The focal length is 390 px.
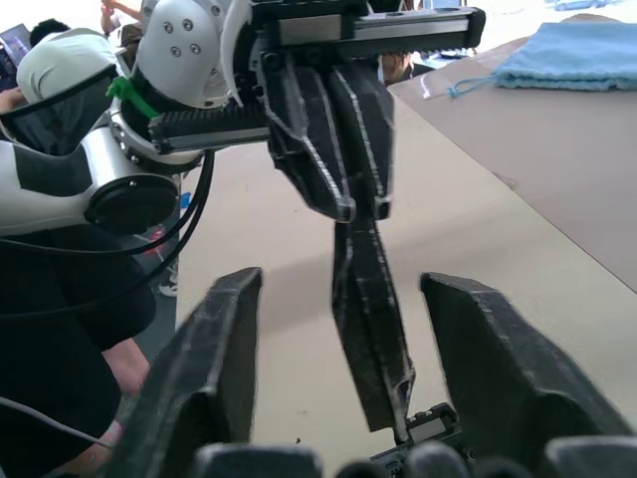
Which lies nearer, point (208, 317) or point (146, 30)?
point (208, 317)

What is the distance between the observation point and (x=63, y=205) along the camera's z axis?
270 millimetres

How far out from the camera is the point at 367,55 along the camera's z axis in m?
0.122

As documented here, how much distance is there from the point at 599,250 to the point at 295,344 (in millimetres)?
278

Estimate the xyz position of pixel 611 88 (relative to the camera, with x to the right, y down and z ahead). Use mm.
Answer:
(381, -194, 520)

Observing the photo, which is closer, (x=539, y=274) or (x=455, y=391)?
(x=455, y=391)

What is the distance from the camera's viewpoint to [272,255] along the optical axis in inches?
17.35

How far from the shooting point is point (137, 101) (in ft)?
0.780

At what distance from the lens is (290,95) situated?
107 millimetres

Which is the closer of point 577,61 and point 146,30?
point 146,30

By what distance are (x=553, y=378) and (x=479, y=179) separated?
1.395 feet

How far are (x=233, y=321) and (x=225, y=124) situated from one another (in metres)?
0.104

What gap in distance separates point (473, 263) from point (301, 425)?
207mm

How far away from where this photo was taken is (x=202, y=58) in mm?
205

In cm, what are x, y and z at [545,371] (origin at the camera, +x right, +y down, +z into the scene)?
(3.5, 2.2, 6.1)

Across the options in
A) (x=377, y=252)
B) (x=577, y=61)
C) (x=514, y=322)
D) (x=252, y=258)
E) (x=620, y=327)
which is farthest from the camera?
(x=577, y=61)

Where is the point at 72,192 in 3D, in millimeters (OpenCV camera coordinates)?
(-176, -29, 268)

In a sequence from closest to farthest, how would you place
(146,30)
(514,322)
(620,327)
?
(514,322)
(146,30)
(620,327)

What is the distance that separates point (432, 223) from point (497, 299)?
0.350 metres

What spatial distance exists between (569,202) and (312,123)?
15.09 inches

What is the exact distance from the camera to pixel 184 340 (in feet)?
0.218

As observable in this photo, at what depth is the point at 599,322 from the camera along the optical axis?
0.961 ft

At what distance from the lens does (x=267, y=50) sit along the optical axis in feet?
0.383
